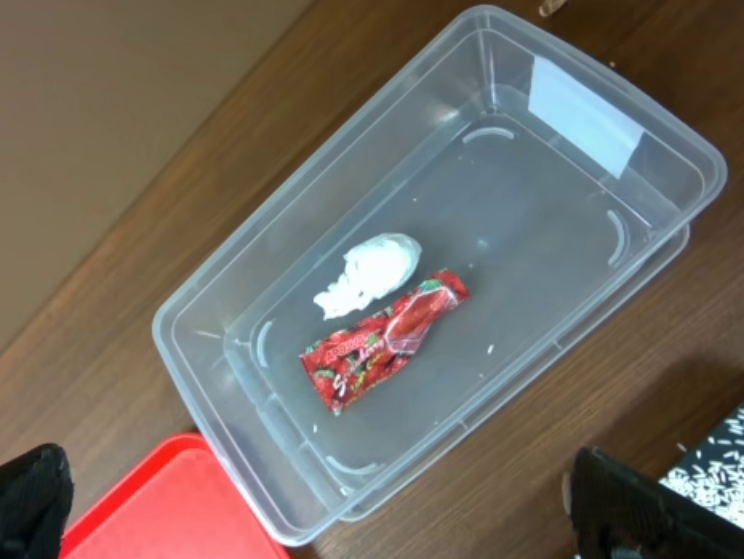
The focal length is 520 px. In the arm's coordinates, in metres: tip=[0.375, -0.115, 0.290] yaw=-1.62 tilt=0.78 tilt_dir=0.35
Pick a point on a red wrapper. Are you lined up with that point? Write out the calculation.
Red wrapper: pixel (364, 353)
Spot straight below the gripper: (473, 439)
Gap right in the picture ≈ -0.074 m
Gap up in the picture ≈ 0.062 m
Picture right, in the arm's axes = (cos(yaw), sin(yaw)) = (cos(-1.62), sin(-1.62)) = (-0.049, -0.999)
Picture up, in the arm's axes = (-sin(yaw), cos(yaw)) = (0.999, -0.049)
Move = gap right × picture right + gap up × picture up = -0.074 × (-0.049, -0.999) + 0.062 × (0.999, -0.049) = (0.066, 0.071) m
Goal = tip + move = (0.375, -0.115) + (0.066, 0.071) = (0.441, -0.044) m
Distance to move = √(0.066² + 0.071²) = 0.097 m
Lined up (within 0.02 m)? 0.097 ≥ 0.02, so no
